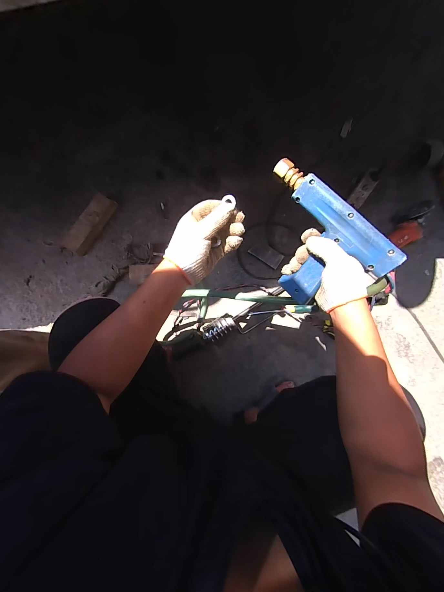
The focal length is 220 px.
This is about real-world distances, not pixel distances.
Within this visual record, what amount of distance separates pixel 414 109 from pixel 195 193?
86.6 centimetres

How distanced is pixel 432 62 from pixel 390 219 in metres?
0.664

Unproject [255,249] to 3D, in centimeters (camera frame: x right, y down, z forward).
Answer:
(11.6, -16.1, 78.1)

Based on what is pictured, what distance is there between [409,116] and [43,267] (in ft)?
4.676

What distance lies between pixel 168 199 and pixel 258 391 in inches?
29.30

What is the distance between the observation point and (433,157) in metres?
0.773

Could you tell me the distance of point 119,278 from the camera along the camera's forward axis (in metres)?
0.787

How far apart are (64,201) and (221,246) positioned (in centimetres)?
77.4

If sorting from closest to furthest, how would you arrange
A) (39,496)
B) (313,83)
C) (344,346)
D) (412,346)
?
(39,496)
(344,346)
(412,346)
(313,83)

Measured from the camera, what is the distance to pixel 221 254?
37.5cm

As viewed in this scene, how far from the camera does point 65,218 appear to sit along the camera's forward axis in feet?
2.672

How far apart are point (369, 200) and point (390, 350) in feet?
1.780

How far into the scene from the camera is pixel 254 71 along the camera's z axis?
825 mm

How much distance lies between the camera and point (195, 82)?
0.828 metres

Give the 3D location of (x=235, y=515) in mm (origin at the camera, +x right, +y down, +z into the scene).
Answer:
(13, 206, 211)

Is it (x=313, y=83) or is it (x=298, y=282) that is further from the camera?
(x=313, y=83)

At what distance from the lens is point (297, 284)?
1.214 ft

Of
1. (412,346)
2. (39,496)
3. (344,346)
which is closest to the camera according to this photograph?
(39,496)

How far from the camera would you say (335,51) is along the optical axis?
805 millimetres

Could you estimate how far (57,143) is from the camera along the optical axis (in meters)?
0.823

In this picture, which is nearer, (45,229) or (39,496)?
(39,496)

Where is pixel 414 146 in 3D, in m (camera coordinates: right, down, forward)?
(0.674, -0.523, 0.787)

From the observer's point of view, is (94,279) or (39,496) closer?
(39,496)
